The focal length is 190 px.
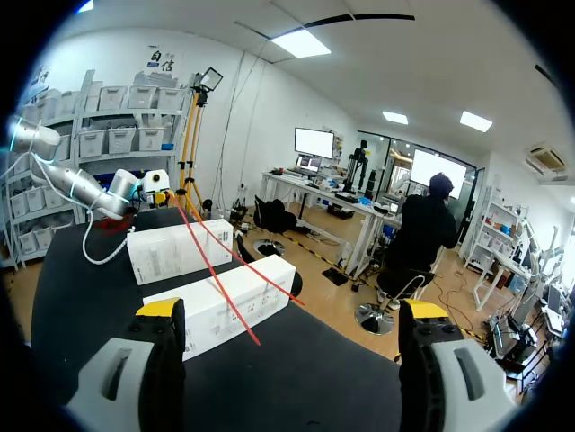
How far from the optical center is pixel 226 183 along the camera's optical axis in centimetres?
277.2

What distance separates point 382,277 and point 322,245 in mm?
1348

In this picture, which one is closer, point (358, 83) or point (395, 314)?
point (395, 314)

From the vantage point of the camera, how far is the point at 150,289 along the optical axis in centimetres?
32.5

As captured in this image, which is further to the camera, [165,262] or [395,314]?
[395,314]

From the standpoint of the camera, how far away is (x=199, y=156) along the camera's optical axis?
222.8 centimetres

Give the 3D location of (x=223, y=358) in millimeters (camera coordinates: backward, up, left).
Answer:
(-241, -233, 116)

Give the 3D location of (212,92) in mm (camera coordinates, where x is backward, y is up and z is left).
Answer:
(-1965, 1727, 1078)

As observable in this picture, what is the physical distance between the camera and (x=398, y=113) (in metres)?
3.32

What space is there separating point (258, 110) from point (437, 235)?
116.21 inches

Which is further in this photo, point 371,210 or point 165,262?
point 371,210

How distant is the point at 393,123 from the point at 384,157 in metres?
1.24

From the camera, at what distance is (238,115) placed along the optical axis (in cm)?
245.2

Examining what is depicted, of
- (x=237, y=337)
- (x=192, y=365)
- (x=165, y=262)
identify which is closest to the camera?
(x=192, y=365)

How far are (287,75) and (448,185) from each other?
3225mm

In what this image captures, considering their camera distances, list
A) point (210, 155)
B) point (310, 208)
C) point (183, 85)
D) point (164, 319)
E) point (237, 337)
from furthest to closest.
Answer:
point (310, 208)
point (210, 155)
point (183, 85)
point (237, 337)
point (164, 319)

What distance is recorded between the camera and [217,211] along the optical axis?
2.18m

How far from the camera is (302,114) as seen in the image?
3481 millimetres

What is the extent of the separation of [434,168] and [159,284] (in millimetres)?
2196

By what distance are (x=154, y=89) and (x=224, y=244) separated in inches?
76.26

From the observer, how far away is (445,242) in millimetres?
974

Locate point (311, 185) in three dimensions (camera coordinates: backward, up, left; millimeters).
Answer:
(-2156, 396, -219)

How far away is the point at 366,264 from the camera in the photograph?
2.11 meters
